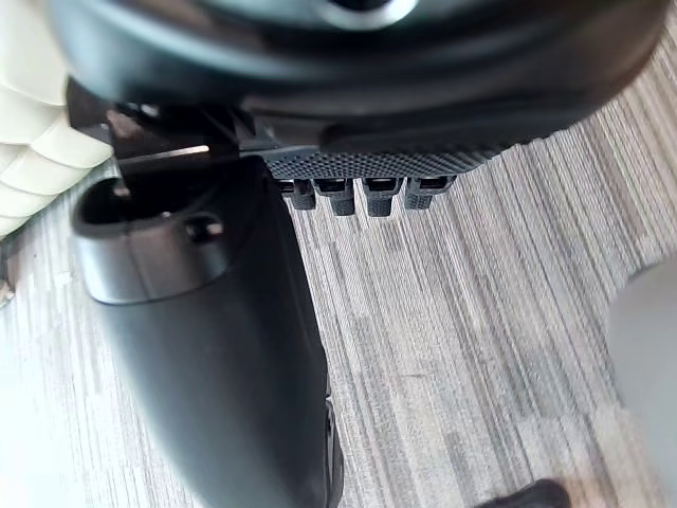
What distance separates the point at 184,442 from the camera?
5.4 centimeters
70 centimeters: is the point at 629,298 farther than that from the camera? True or false?
false
Estimate how far the point at 49,179 lies from the point at 21,333 in the physical scene.
66.7 centimeters
Measure the straight-line distance from the point at 629,298 to the point at 180,384.
60.1 centimeters
Tell me how far it is between the point at 184,442 and the point at 88,341.
124.1 centimeters
